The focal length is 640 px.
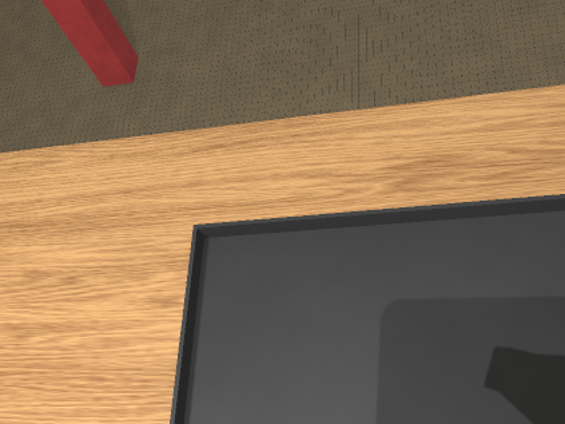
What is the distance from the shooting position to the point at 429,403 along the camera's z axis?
31.7cm

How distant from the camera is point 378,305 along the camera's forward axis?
0.349 m

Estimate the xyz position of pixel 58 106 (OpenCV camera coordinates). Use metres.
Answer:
(-0.611, -0.287, 1.728)

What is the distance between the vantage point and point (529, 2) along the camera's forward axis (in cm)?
150.9

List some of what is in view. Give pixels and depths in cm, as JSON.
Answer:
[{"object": "tray", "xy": [402, 387], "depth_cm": 32.4}]

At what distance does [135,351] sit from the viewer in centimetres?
37.3

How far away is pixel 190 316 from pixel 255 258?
0.170 feet

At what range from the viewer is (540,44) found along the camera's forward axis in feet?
4.735

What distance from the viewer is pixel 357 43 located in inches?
61.97

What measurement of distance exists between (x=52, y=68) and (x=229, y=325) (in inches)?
64.69

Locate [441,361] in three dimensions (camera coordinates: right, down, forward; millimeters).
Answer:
(80, 76, 326)

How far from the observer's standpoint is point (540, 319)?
32.6 centimetres

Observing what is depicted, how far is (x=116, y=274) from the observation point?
1.322 feet
